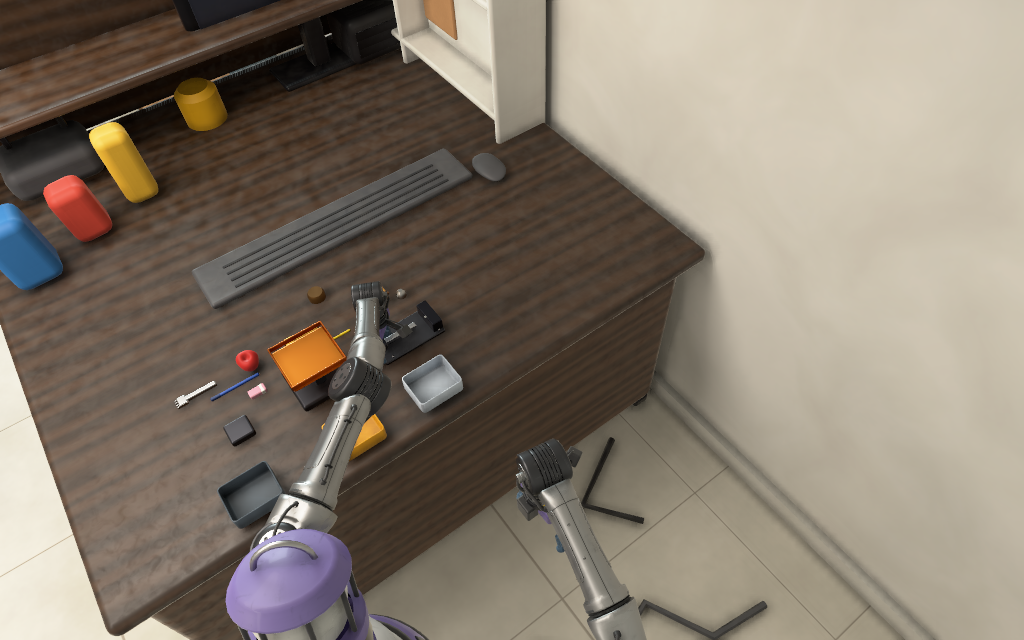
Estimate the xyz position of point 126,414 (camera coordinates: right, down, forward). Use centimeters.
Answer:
(-95.9, 23.5, 172.2)

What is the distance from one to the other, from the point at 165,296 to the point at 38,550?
1.185 meters

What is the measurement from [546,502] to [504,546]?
1428 mm

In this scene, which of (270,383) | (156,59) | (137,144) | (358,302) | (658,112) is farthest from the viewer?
(137,144)

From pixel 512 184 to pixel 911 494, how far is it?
1423mm

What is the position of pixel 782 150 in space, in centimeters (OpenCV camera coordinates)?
(63.0, -39.4, 161.1)

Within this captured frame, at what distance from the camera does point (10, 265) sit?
188.7 cm

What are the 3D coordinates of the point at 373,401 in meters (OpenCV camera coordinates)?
(-0.266, 0.156, 1.327)

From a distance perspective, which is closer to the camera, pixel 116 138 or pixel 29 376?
pixel 29 376

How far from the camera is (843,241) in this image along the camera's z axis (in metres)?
1.597

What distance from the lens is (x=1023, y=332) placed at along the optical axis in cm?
134.5

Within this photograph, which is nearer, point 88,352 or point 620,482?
point 88,352

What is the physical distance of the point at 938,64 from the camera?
4.018 feet

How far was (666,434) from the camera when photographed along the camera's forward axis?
8.486 feet

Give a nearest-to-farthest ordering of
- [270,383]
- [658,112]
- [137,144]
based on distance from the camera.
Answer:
1. [270,383]
2. [658,112]
3. [137,144]

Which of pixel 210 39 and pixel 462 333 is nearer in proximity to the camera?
pixel 462 333

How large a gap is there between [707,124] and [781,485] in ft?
4.157

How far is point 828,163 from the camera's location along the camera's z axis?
59.96 inches

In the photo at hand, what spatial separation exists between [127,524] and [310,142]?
52.46 inches

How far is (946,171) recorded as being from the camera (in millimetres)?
1311

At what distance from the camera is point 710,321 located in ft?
7.204

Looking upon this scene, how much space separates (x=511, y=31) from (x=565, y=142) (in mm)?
413

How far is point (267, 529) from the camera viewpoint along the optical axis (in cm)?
116.6
